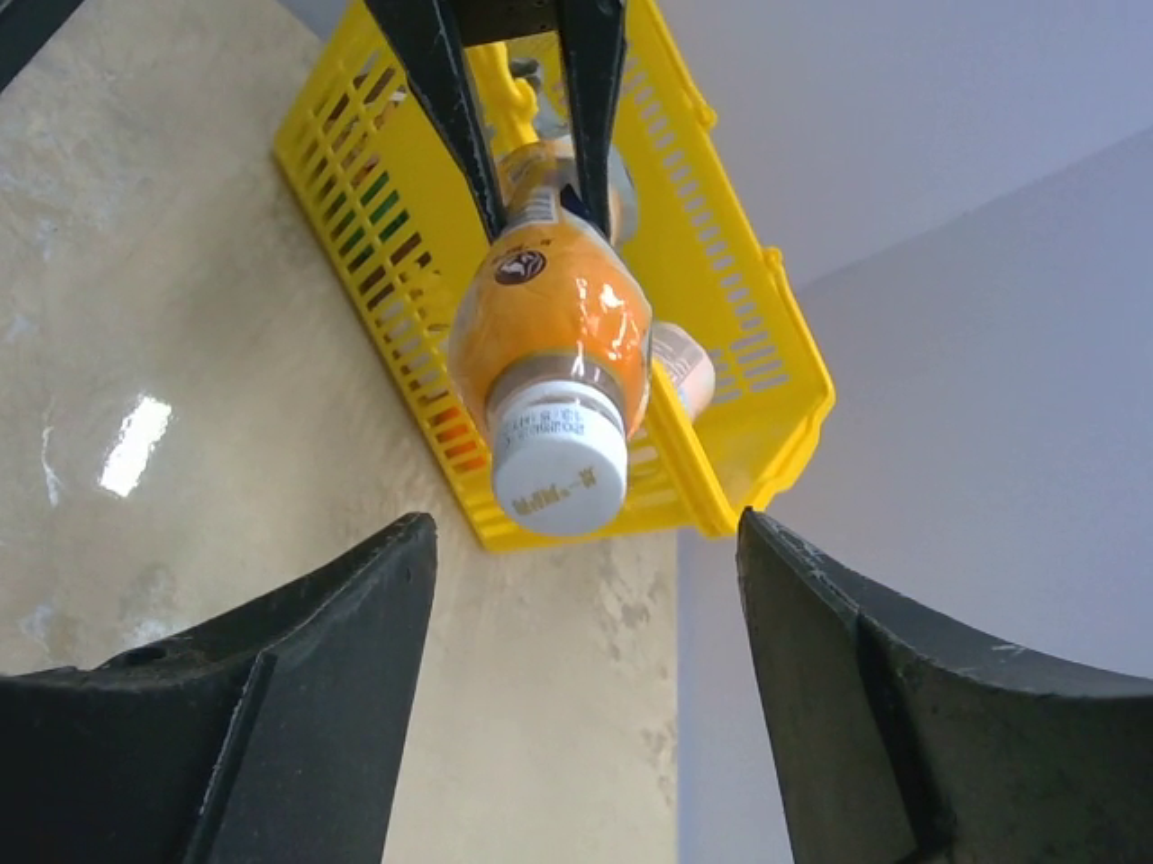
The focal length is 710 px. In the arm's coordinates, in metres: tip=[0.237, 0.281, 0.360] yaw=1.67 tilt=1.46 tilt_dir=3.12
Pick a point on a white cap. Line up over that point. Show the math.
White cap: at (559, 472)
Spot straight below the gripper: (45, 710)
Gap right in the picture: about -0.003 m
Gap up in the picture: about 0.013 m
Picture right, in the arm's axes = (cos(yaw), sin(yaw)) = (cos(1.67), sin(1.67)) = (-0.099, 0.995)
Picture up, in the arm's axes = (-sin(yaw), cos(yaw)) = (-0.995, -0.099)
Move = gap right * picture right + gap up * picture up = -0.003 * (-0.099, 0.995) + 0.013 * (-0.995, -0.099) = (-0.013, -0.004) m
Goal = tip + move = (0.237, 0.281) + (-0.013, -0.004) = (0.224, 0.277) m
Distance to move = sqrt((-0.013)^2 + (-0.004)^2) = 0.014 m
Lined up to begin with (within 0.02 m)? 0.014 < 0.02, so yes
